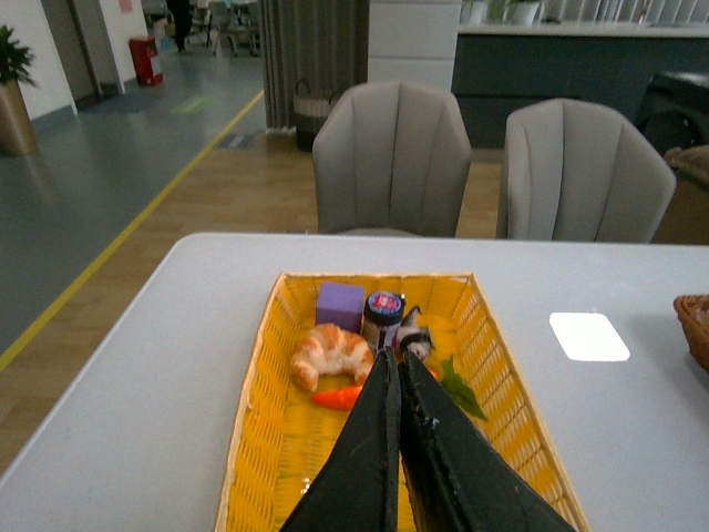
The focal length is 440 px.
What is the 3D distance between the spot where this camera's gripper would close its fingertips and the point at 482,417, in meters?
0.409

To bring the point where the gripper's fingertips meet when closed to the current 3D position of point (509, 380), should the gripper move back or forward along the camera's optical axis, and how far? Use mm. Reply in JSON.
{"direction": "forward", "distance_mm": 369}

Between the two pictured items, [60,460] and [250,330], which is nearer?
[60,460]

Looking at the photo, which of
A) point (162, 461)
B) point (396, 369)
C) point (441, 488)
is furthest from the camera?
point (162, 461)

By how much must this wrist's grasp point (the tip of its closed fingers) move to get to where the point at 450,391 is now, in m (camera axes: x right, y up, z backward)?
(0.098, -0.111, -0.387)

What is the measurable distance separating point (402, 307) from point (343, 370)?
10.2 centimetres

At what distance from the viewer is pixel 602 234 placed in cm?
125.5

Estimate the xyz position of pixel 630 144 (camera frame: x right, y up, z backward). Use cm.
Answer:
(72.7, 33.4, -114.8)

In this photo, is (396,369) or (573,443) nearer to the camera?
(396,369)

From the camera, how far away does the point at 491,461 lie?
0.066 meters

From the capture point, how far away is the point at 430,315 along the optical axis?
2.077 ft

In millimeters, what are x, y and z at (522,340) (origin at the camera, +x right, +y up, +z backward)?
(233, -95, -609)

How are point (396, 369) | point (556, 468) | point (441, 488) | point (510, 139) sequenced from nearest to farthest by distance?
point (441, 488), point (396, 369), point (556, 468), point (510, 139)

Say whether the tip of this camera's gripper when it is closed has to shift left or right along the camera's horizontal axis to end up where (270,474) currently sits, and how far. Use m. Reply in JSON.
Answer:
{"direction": "left", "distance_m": 0.086}

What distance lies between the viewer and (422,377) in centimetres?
8.7

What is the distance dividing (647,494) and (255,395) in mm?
393

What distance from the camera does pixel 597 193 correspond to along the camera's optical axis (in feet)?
3.937

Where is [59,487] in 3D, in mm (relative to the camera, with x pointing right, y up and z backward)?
(-287, -209, -426)

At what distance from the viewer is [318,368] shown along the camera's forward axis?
50.4 centimetres

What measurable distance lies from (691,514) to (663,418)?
0.117 meters

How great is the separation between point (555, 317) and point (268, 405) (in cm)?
44.2

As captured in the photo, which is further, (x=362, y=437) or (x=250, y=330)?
(x=250, y=330)

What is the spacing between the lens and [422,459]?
0.074 metres

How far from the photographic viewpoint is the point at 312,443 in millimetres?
451

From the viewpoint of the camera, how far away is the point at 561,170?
117.5 centimetres

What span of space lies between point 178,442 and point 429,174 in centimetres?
96.3

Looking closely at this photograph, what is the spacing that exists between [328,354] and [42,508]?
0.307 metres
